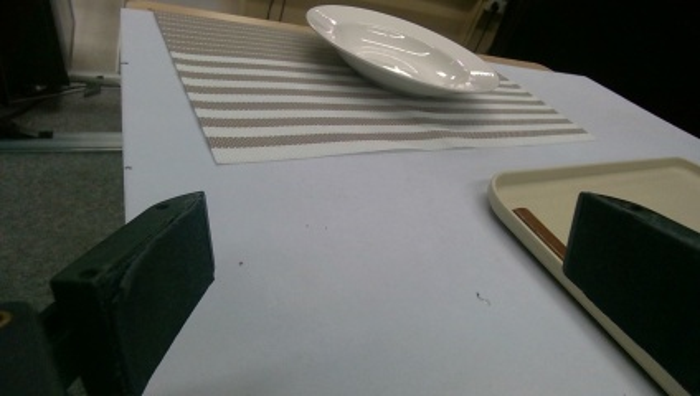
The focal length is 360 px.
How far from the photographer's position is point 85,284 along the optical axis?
0.173 feet

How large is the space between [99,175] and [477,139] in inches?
46.48

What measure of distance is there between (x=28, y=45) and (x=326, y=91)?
53.08 inches

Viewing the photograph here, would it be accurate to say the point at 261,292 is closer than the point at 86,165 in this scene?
Yes

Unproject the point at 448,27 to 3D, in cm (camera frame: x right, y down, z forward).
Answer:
(53.3, -93.2, 194.3)

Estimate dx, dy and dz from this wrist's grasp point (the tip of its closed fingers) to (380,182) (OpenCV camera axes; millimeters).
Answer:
(10, -18, 120)

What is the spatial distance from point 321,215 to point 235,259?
0.05m

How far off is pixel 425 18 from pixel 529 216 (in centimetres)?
187.6

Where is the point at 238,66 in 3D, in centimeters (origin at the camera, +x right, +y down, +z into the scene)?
(-9.5, -11.2, 30.5)

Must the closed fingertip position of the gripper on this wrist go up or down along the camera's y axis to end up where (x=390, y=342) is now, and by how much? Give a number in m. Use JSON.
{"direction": "down", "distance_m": 0.053}

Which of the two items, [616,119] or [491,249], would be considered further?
[616,119]

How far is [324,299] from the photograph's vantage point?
0.16m

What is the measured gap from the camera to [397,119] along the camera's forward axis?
1.023 ft

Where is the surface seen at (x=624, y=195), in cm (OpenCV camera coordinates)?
(25.2, -0.3, 32.7)

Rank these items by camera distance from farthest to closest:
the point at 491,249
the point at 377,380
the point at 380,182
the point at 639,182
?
the point at 639,182
the point at 380,182
the point at 491,249
the point at 377,380

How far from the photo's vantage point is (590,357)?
17.1 centimetres

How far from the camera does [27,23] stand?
109.2cm

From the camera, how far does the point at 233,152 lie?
0.704ft

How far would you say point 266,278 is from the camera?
6.16 inches

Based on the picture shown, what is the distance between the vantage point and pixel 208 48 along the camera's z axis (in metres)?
0.32

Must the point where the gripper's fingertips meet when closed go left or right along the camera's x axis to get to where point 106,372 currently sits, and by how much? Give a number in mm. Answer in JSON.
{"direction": "left", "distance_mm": 49}

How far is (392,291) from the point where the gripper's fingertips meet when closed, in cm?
6.7

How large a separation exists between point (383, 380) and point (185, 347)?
2.90 inches

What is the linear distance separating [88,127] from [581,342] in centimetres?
155.4

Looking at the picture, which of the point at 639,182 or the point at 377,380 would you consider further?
the point at 639,182

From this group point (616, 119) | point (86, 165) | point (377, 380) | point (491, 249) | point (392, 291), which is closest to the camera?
point (377, 380)

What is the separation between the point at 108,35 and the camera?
1.76 m
